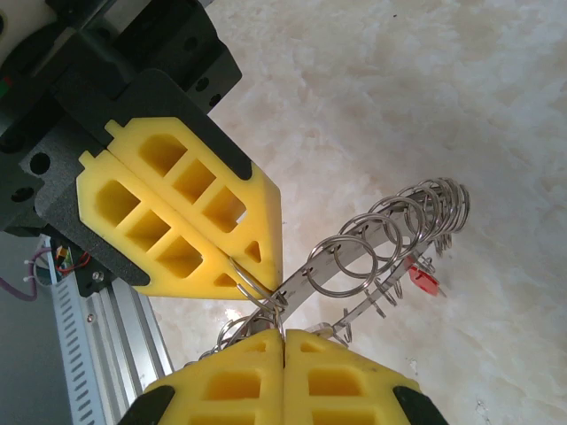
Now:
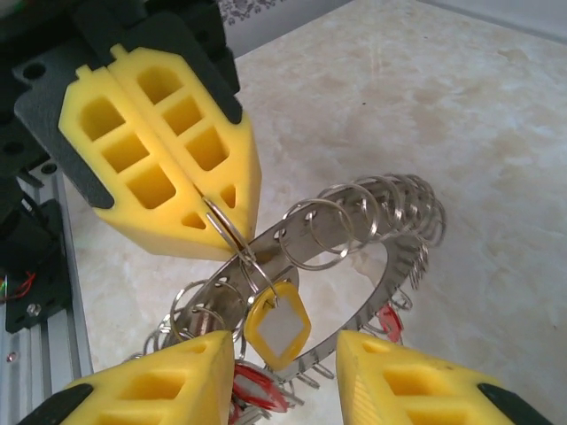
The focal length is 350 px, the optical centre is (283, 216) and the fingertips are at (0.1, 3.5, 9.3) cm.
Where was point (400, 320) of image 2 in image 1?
[432, 277]
